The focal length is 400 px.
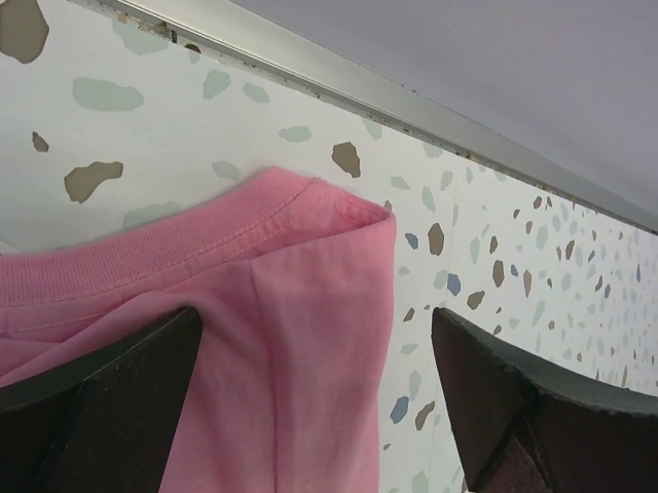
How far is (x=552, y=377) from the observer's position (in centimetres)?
8.2

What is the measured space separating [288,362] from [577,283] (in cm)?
30.4

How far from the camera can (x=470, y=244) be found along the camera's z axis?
0.26m

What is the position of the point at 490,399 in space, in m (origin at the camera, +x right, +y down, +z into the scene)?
(0.036, 0.035, 0.093)

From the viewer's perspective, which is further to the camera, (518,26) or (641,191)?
(641,191)

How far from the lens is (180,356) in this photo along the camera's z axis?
0.13 metres

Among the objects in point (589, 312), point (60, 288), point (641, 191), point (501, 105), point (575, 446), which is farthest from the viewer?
point (641, 191)

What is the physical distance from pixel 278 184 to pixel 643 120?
245 mm

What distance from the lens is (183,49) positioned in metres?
0.15

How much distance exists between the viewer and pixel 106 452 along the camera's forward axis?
0.285 ft

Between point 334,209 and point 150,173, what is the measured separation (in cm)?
7.6

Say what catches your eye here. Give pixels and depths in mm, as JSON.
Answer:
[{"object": "metal strip", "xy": [410, 113], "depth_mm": 227}]

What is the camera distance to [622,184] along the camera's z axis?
1.256 ft

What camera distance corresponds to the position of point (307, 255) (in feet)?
0.54

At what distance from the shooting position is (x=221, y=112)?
6.15 inches

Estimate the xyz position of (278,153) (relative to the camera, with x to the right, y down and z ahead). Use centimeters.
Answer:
(-2.5, -4.1, 17.2)

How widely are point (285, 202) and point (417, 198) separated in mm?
90

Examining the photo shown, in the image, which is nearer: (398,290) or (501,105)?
(398,290)
